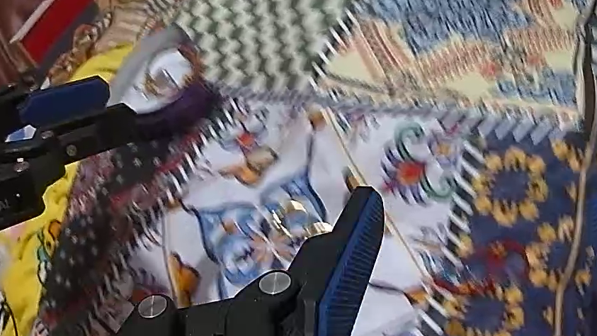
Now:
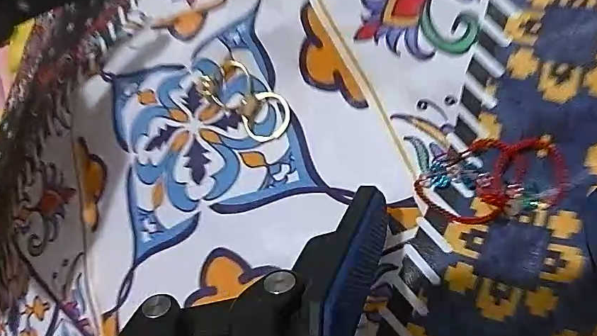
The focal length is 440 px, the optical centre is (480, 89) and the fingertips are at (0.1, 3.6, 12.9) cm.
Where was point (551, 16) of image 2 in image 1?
[498, 175]
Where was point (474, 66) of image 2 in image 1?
[455, 207]
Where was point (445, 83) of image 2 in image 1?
[438, 218]
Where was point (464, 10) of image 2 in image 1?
[446, 173]
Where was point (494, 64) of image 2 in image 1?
[467, 205]
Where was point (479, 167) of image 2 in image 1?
[462, 267]
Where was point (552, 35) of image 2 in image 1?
[499, 186]
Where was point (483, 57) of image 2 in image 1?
[459, 201]
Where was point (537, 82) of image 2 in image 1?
[492, 213]
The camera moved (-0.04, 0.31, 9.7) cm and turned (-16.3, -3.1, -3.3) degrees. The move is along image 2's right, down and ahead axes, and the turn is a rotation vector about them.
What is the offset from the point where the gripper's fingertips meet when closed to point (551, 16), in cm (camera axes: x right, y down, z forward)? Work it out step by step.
Match in image 1: (498, 175)
Lens distortion: too large to triangulate
Depth: about 13.7 cm
Right of the camera = (x - centre x) * depth / focal length = (551 - 480) * 13.7 / 440 = 2.2 cm
Down from the camera = (y - centre y) * depth / focal length = (16 - 89) * 13.7 / 440 = -2.3 cm
Offset = (right, down, depth) - fingertips = (2.2, -2.3, 13.7) - (0.1, 3.6, 12.9) = (2.1, -5.9, 0.8) cm
If I closed now, would that point be between the fingertips? no
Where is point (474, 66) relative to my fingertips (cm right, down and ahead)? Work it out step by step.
Match in image 1: (455, 207)
Lens distortion: too large to triangulate
Depth: about 14.0 cm
Right of the camera = (x - centre x) * depth / focal length = (474 - 480) * 14.0 / 440 = -0.2 cm
Down from the camera = (y - centre y) * depth / focal length = (66 - 89) * 14.0 / 440 = -0.7 cm
Offset = (right, down, depth) - fingertips = (-0.2, -0.7, 14.0) - (0.1, 3.6, 12.9) = (-0.3, -4.3, 1.1) cm
If I closed now, would that point be between the fingertips? no
